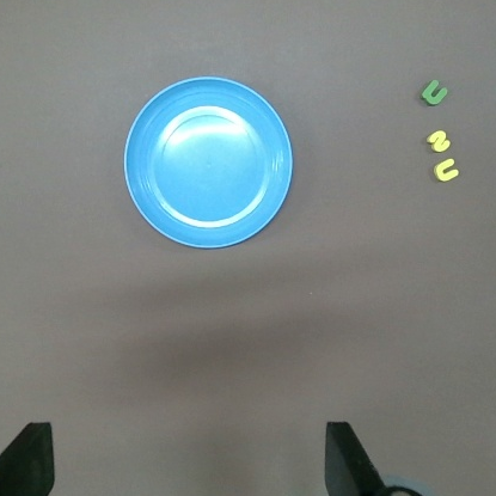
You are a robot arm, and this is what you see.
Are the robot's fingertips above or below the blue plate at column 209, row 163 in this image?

Below.

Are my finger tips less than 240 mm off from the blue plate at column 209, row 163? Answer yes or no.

No.

